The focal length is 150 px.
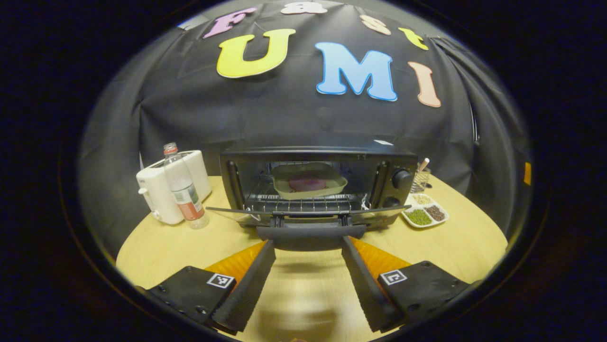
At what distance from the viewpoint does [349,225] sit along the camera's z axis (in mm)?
151

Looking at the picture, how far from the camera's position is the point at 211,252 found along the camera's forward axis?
23.3 centimetres

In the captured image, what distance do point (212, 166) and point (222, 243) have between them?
44.6cm

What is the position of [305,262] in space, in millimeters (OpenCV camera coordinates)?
(3, 180, 229)

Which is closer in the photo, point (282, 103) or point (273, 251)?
point (273, 251)

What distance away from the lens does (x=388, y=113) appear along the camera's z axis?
0.515 m

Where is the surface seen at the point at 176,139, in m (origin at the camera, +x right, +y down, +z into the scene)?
(-0.586, -0.180, 0.496)

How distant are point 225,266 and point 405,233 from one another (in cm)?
36.1

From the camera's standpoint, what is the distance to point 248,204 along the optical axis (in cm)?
29.8

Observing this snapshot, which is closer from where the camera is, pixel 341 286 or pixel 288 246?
pixel 288 246

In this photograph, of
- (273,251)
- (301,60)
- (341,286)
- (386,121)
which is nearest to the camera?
(273,251)

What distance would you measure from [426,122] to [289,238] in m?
0.809

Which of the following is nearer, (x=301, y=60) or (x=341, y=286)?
(x=341, y=286)

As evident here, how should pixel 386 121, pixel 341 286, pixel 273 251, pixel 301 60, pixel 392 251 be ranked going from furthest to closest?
pixel 386 121 > pixel 301 60 > pixel 392 251 > pixel 341 286 > pixel 273 251

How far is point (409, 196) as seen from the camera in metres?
0.394

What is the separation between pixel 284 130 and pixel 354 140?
0.326 metres

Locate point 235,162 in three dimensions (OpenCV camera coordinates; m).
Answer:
(-0.110, -0.021, 0.225)

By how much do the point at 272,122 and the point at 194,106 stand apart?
0.364 meters

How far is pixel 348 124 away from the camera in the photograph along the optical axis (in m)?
0.540

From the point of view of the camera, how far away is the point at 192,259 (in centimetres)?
20.3

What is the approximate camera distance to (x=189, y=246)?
0.236 metres

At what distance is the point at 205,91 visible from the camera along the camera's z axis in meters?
0.433

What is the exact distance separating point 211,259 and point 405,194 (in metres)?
0.416
